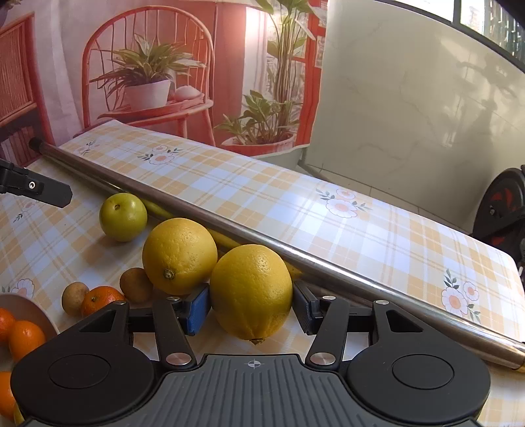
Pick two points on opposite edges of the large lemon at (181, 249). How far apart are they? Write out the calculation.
Actual size ≈ 5.2 cm
Edge pixels: (160, 289), (196, 222)
Size in pixels = √((196 − 160)² + (289 − 222)²) = 76 px
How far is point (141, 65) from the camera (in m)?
0.537
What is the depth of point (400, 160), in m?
1.034
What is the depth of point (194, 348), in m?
0.153
